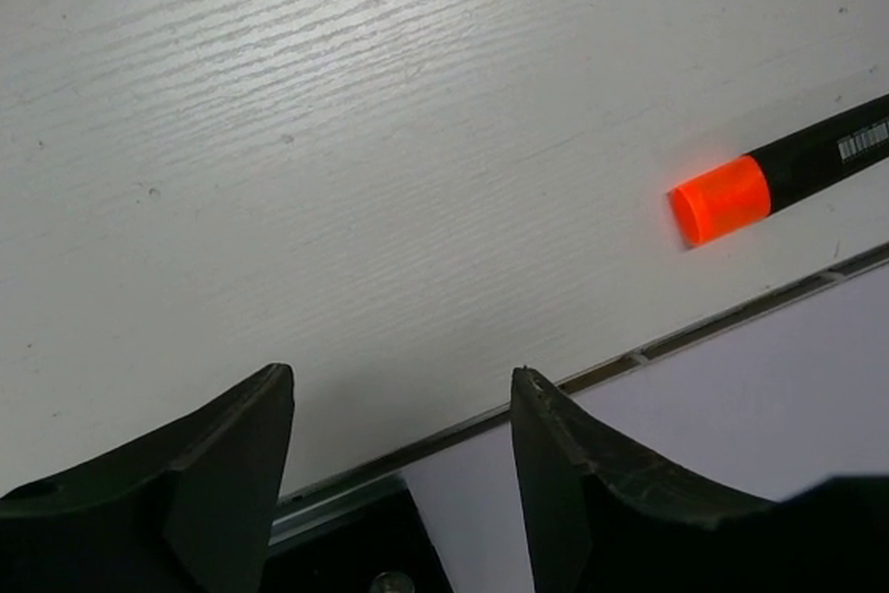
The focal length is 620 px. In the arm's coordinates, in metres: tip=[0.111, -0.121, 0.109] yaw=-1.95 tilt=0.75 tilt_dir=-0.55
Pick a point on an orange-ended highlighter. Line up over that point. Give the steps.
Orange-ended highlighter: at (792, 169)
Going straight down, the gripper lands at: (371, 313)
Error right in the image ≈ 0.166 m
Error up in the image ≈ 0.058 m
Image right, in the arm's axes = (cos(yaw), sin(yaw)) = (cos(-1.95), sin(-1.95)) = (-0.370, -0.929)
Image up, in the arm's axes = (-sin(yaw), cos(yaw)) = (0.929, -0.370)
Move = error right × image right + error up × image up = 0.166 × (-0.370, -0.929) + 0.058 × (0.929, -0.370) = (-0.008, -0.176) m
Target = tip + move = (0.111, -0.121) + (-0.008, -0.176) = (0.103, -0.297) m
Length of the move = √((-0.008)² + (-0.176)²) = 0.176 m
Lined up already (within 0.02 m)? 0.176 ≥ 0.02, so no
